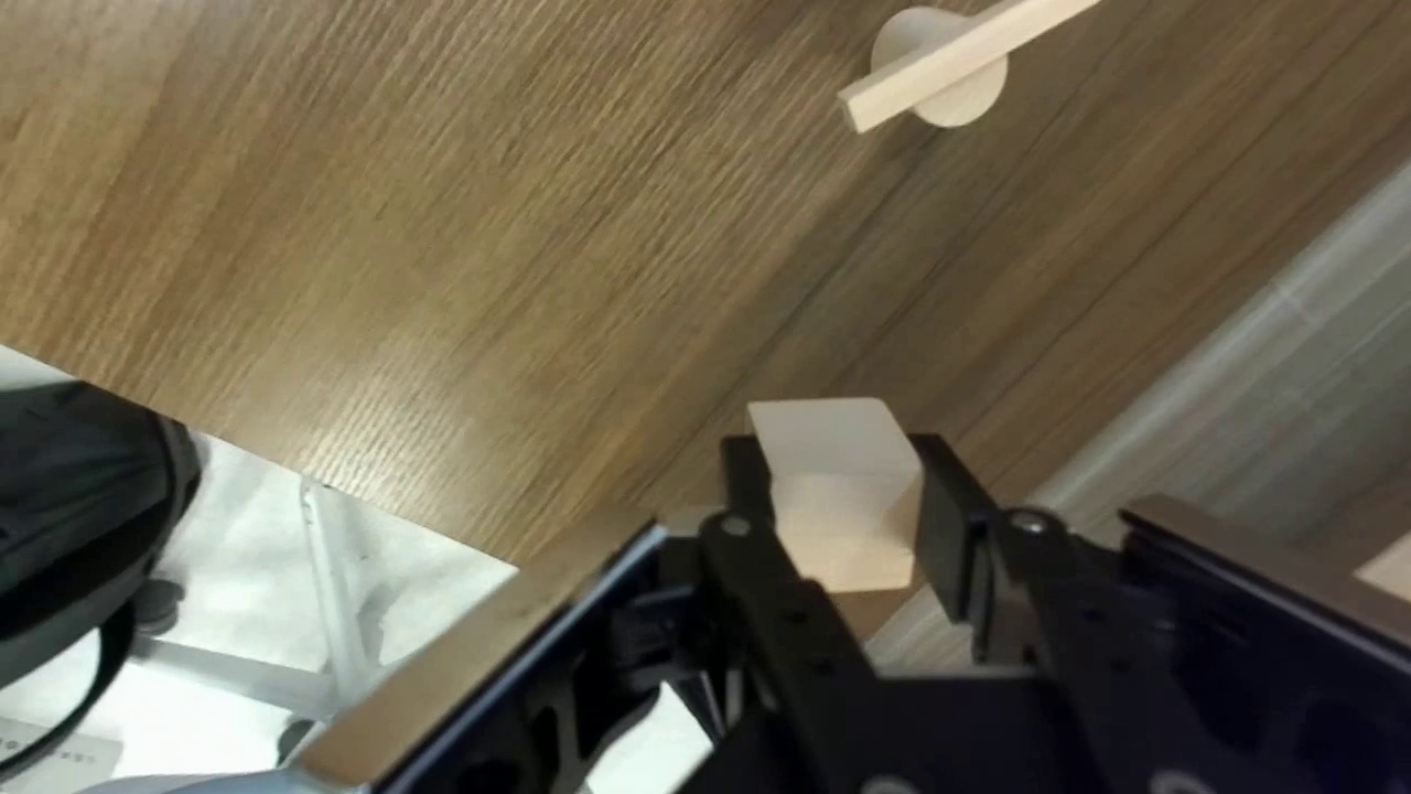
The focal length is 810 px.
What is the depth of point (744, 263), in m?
0.28
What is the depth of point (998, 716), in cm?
8.6
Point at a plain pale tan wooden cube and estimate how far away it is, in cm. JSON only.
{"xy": [844, 464], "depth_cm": 15.6}
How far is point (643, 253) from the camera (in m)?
0.27
